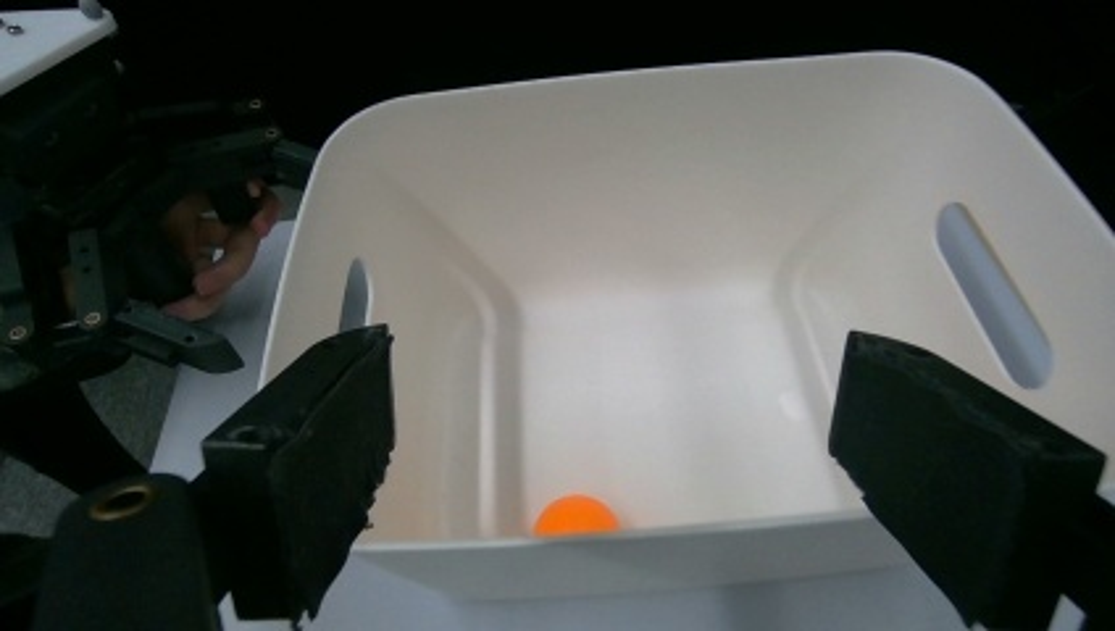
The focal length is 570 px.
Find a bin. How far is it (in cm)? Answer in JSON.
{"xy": [658, 172], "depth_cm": 27.9}
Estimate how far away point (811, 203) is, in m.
0.300
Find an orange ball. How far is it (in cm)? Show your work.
Position in the image: (574, 516)
Edge pixels: (537, 515), (616, 515)
Apparent span = 616 - 537 = 79 px
Physical span: about 3.6 cm
Depth = focal length * physical span / apparent span = 570 * 3.6 / 79 = 26.0 cm
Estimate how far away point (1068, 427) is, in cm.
18.7
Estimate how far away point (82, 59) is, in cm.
21.9
